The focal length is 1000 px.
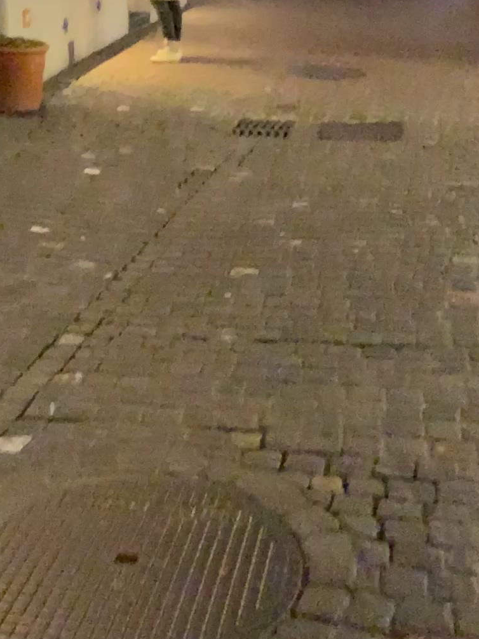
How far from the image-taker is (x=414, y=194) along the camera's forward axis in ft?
16.2

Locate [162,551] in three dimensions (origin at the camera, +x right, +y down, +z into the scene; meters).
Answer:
(-0.16, 0.49, 2.10)

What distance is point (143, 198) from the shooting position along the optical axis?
475cm

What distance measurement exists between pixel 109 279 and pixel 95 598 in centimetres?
191

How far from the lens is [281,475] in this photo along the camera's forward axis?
2.41m

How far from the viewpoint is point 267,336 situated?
10.6 ft

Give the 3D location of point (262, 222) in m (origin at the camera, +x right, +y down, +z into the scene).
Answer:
(0.10, -0.42, 4.43)

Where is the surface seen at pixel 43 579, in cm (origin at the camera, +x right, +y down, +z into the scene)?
(-40, 53, 199)

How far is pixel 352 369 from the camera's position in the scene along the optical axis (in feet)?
9.83

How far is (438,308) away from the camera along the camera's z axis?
11.4ft

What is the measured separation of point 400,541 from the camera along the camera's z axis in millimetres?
2147

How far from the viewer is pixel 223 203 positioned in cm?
470

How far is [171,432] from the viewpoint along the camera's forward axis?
8.59 ft
